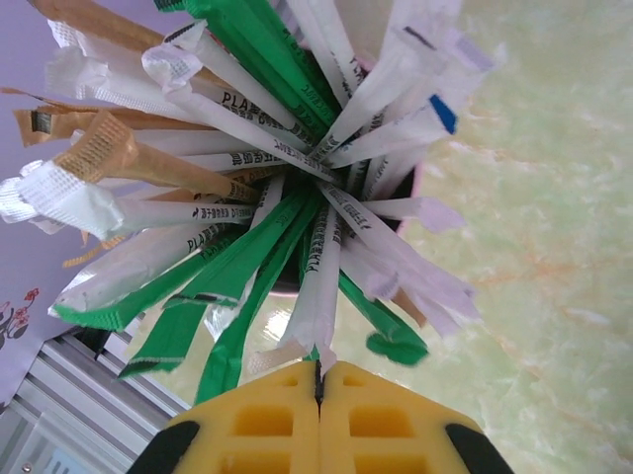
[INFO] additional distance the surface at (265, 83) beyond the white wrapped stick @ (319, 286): 32 mm.
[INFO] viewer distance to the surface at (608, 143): 272 mm.
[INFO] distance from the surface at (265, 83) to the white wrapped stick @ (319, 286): 83 mm.
